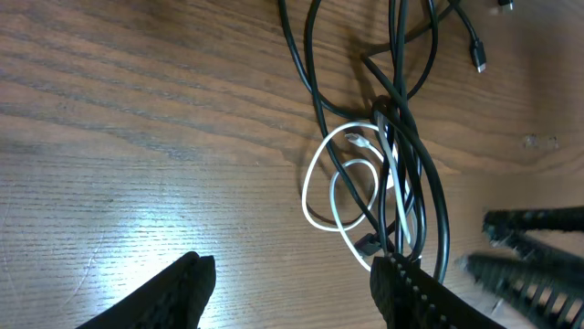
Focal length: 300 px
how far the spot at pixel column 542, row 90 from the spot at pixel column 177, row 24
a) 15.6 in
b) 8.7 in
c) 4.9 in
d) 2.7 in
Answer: a)
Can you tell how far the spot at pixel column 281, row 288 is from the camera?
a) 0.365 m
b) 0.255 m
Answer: b)
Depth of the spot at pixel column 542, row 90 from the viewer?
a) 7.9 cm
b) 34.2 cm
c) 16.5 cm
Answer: b)
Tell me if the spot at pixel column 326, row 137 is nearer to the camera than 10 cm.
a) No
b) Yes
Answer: a)
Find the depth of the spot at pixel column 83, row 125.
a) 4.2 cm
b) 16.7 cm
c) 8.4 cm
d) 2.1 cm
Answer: b)
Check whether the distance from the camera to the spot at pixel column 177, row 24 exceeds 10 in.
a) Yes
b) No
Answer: b)
